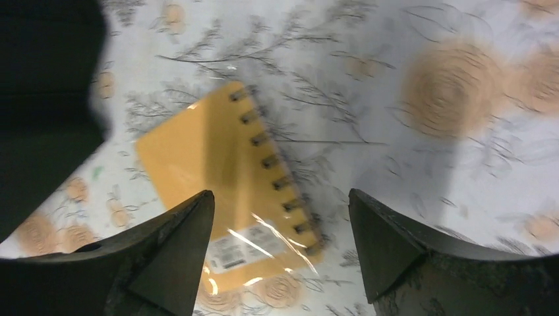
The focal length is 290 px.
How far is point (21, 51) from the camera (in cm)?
12.8
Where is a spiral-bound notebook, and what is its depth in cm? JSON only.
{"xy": [210, 149], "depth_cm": 15.9}
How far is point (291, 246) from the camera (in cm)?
15.8
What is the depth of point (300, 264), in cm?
16.2
